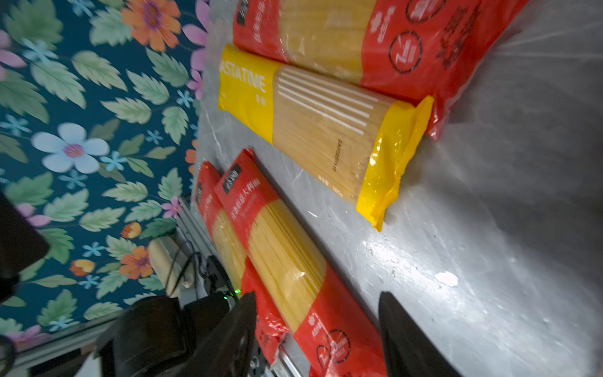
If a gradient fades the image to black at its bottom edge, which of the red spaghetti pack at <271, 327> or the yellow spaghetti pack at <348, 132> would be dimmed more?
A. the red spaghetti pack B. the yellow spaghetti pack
A. the red spaghetti pack
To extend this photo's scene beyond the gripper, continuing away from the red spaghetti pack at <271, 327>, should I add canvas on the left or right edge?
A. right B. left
A. right
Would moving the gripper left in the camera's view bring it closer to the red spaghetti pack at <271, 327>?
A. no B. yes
B. yes
